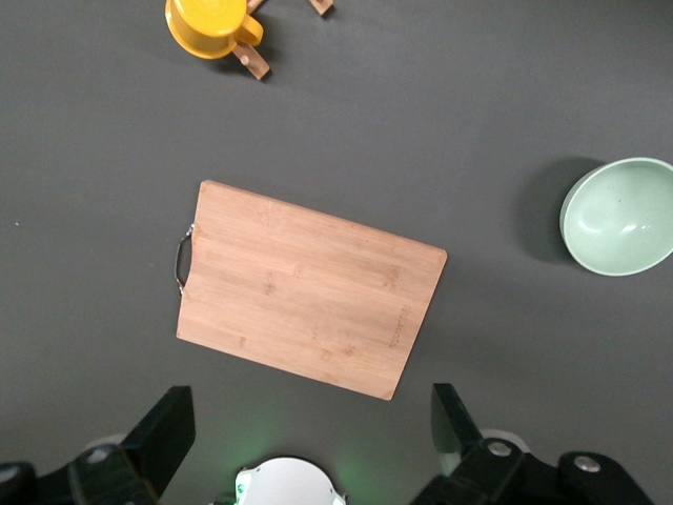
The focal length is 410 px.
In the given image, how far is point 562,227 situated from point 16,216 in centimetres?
72.5

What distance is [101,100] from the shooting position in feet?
1.686

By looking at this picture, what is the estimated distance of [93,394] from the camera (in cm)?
65.6

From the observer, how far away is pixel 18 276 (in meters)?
0.600

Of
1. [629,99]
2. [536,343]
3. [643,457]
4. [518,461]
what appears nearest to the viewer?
[518,461]

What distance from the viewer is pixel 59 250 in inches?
22.91

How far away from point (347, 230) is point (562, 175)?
0.895 ft

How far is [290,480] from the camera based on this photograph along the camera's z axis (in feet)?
2.074

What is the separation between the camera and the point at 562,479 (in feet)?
0.317

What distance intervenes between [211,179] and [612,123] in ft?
1.623

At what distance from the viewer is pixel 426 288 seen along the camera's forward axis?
21.31 inches

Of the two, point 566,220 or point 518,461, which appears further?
point 566,220

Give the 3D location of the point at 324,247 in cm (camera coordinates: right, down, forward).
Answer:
(-2.0, -1.2, 53.7)

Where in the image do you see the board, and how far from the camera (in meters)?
[306,289], 0.557 meters

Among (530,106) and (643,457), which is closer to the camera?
(530,106)

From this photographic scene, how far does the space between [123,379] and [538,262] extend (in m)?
0.641

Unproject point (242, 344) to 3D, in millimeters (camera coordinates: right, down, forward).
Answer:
(-142, 128, 594)

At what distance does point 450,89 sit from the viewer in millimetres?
478
